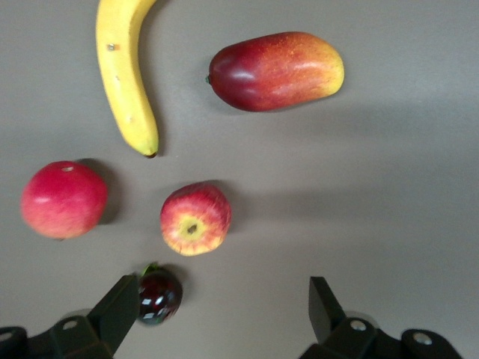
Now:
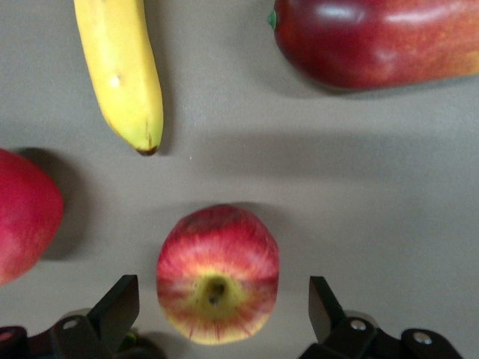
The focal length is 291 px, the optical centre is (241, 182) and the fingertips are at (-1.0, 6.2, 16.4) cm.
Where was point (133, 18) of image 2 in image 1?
[135, 86]
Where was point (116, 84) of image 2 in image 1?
[129, 122]
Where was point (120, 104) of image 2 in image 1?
[132, 132]
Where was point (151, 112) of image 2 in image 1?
[150, 134]
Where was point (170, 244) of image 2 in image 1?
[165, 205]
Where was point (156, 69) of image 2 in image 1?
[151, 108]
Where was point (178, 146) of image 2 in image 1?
[169, 149]
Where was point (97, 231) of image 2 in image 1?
[128, 204]
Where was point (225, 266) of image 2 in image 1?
[193, 213]
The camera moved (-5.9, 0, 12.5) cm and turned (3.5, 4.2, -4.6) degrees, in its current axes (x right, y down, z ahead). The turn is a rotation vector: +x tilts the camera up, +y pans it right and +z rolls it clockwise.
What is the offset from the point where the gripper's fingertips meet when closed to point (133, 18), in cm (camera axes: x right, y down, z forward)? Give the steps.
Same point in image 1: (135, 86)
Lens distortion: small
With the camera's turn undone = (135, 86) rotated by (-3.5, -4.2, 4.6) degrees = (120, 94)
Disparity in y = 94 - 18 = 76 px
Pixels from centre = 94 - 182 = -88 px
Depth = (focal length * move down - pixels from centre * move ahead) / disparity = (291 * 0 - (-88) * 12.5) / 76 = (0 - (-1100)) / 76 = 1100 / 76 = 14.5 cm
Right of the camera ≈ -5.5 cm
Down from the camera ≈ -8.3 cm
Offset = (right, down, depth) - fingertips = (-5.5, -8.3, 14.5) - (-1.0, 6.2, 16.4) = (-4.5, -14.5, -1.9) cm
Between the fingers? no
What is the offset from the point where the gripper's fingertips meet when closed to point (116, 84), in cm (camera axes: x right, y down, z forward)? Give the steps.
Same point in image 1: (129, 122)
Lens distortion: small
With the camera's turn undone = (129, 122) rotated by (-3.5, -4.2, 4.6) degrees = (110, 129)
Disparity in y = 129 - 84 = 45 px
Pixels from centre = 129 - 182 = -53 px
Depth = (focal length * move down - pixels from centre * move ahead) / disparity = (291 * 0 - (-53) * 12.5) / 45 = (0 - (-662.5)) / 45 = 662.5 / 45 = 14.7 cm
Right of the camera = (x - centre x) * depth / focal length = (116 - 241) * 14.7 / 291 = -6.3 cm
Down from the camera = (y - centre y) * depth / focal length = (84 - 182) * 14.7 / 291 = -5.0 cm
Offset = (right, down, depth) - fingertips = (-6.3, -5.0, 14.7) - (-1.0, 6.2, 16.4) = (-5.3, -11.2, -1.7) cm
Between the fingers? no
